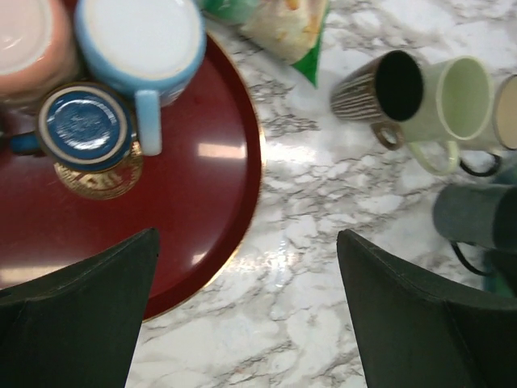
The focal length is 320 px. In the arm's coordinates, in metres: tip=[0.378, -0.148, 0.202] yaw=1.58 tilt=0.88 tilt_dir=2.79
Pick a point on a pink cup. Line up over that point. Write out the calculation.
Pink cup: at (38, 52)
Spot straight below the gripper: (183, 205)
Gap right in the image ≈ -0.098 m
Gap up in the image ≈ 0.103 m
Image right, in the arm's axes = (cos(yaw), sin(yaw)) = (cos(1.58), sin(1.58)) = (-0.009, 1.000)
Image up, in the arm's axes = (-sin(yaw), cos(yaw)) = (-1.000, -0.009)
Move = gap right · image right + gap up · image up = -0.098 · (-0.009, 1.000) + 0.103 · (-1.000, -0.009) = (-0.102, -0.099) m
Target = tip + move = (0.378, -0.148) + (-0.102, -0.099) = (0.276, -0.247) m
Length of the move = √((-0.102)² + (-0.099)²) = 0.142 m
Lined up before moving (within 0.02 m)? 0.142 ≥ 0.02, so no
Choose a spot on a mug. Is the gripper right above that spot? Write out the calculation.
Mug: at (370, 96)
Spot straight below the gripper: (183, 205)
Gap right in the image ≈ 0.160 m
Gap up in the image ≈ 0.103 m
Image right, in the arm's axes = (cos(yaw), sin(yaw)) = (cos(1.58), sin(1.58)) = (-0.009, 1.000)
Image up, in the arm's axes = (-sin(yaw), cos(yaw)) = (-1.000, -0.009)
Move = gap right · image right + gap up · image up = 0.160 · (-0.009, 1.000) + 0.103 · (-1.000, -0.009) = (-0.104, 0.159) m
Target = tip + move = (0.378, -0.148) + (-0.104, 0.159) = (0.274, 0.011) m
Length of the move = √((-0.104)² + 0.159²) = 0.190 m
Lined up (within 0.02 m)? 0.190 ≥ 0.02, so no
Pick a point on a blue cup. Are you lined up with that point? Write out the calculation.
Blue cup: at (85, 128)
Spot straight below the gripper: (183, 205)
Gap right in the image ≈ -0.076 m
Gap up in the image ≈ 0.061 m
Image right, in the arm's axes = (cos(yaw), sin(yaw)) = (cos(1.58), sin(1.58)) = (-0.009, 1.000)
Image up, in the arm's axes = (-sin(yaw), cos(yaw)) = (-1.000, -0.009)
Move = gap right · image right + gap up · image up = -0.076 · (-0.009, 1.000) + 0.061 · (-1.000, -0.009) = (-0.060, -0.077) m
Target = tip + move = (0.378, -0.148) + (-0.060, -0.077) = (0.318, -0.225) m
Length of the move = √((-0.060)² + (-0.077)²) = 0.098 m
Lined up (within 0.02 m)? 0.098 ≥ 0.02, so no
